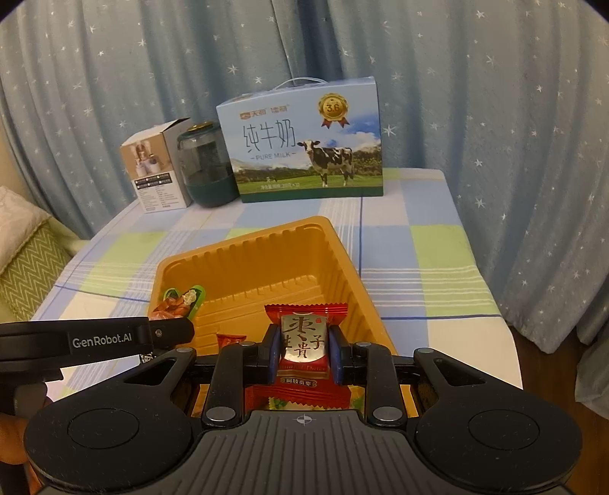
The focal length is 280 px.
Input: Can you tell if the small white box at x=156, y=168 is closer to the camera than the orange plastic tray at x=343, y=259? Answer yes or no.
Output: no
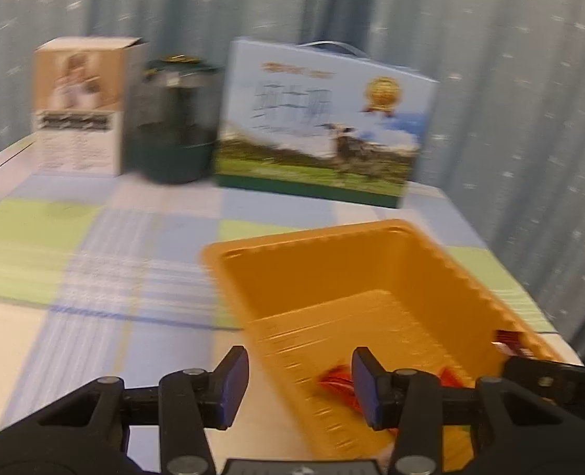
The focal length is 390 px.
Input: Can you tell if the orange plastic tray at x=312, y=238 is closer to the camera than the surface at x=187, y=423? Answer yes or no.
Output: no
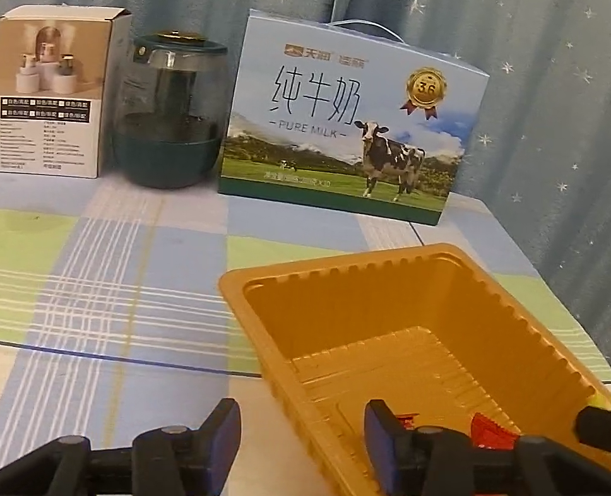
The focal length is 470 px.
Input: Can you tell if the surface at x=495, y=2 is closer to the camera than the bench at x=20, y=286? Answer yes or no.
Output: no
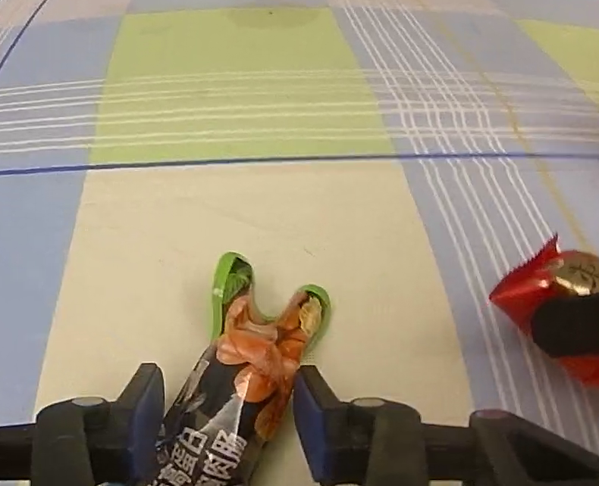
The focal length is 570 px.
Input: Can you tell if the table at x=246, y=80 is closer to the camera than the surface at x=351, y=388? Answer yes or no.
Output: no
